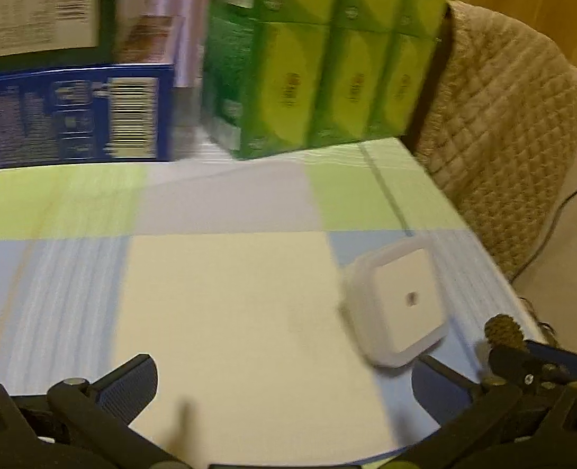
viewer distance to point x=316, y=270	273 millimeters
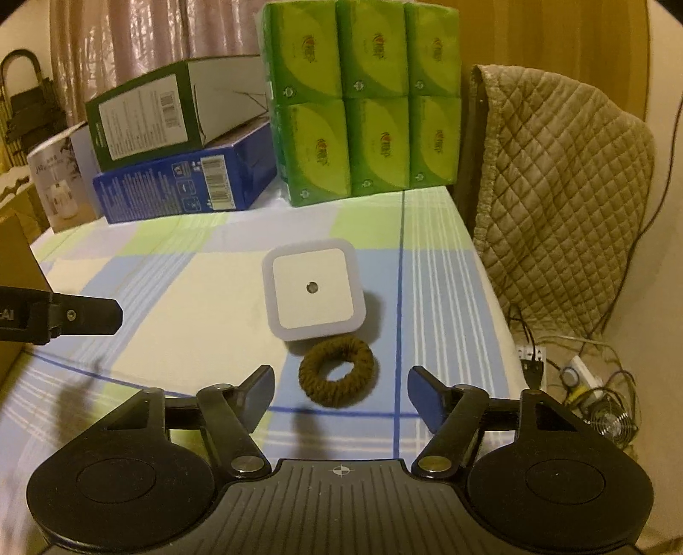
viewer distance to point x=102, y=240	391 millimeters
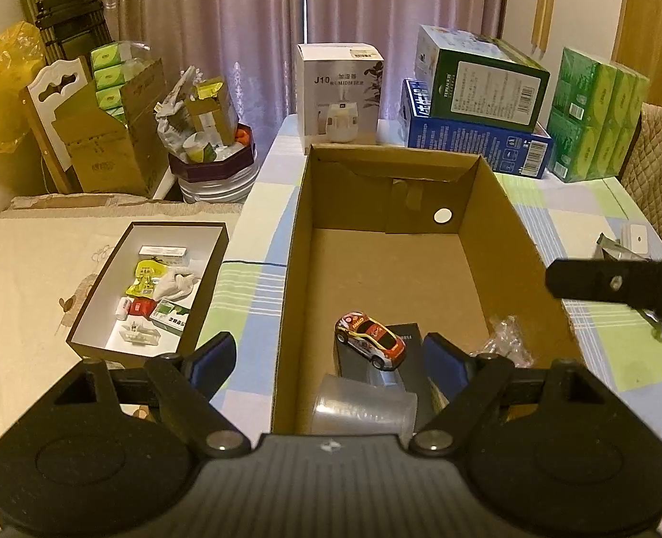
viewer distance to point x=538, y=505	40 millimeters
